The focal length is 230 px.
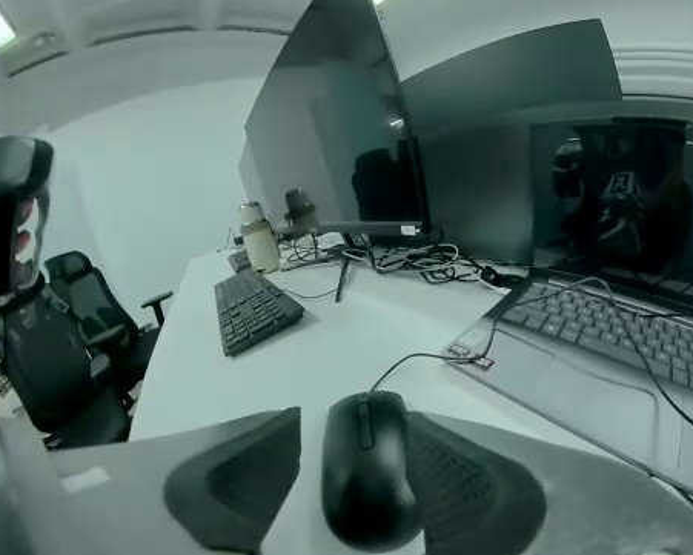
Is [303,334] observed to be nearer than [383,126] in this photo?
No

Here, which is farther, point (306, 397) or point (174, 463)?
point (306, 397)

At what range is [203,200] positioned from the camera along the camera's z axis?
212.5 cm

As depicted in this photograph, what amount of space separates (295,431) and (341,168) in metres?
0.338

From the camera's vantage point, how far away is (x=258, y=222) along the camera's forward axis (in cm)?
63.5

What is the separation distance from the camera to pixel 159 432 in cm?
17.6

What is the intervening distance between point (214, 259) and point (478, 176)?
4.561 feet

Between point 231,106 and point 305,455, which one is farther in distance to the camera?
point 231,106

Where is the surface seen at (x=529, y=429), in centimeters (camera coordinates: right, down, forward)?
(12.6, 10.2, 11.4)

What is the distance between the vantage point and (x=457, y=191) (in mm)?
379

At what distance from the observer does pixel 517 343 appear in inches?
7.13

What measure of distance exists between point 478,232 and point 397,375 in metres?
0.306

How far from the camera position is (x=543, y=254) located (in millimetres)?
272

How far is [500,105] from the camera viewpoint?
261mm

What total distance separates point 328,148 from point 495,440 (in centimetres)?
39.0

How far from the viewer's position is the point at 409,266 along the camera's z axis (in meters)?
0.447

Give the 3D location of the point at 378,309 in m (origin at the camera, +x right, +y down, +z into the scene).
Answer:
(0.046, 0.046, 0.327)

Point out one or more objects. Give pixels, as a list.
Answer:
- mouse cable (427, 355)
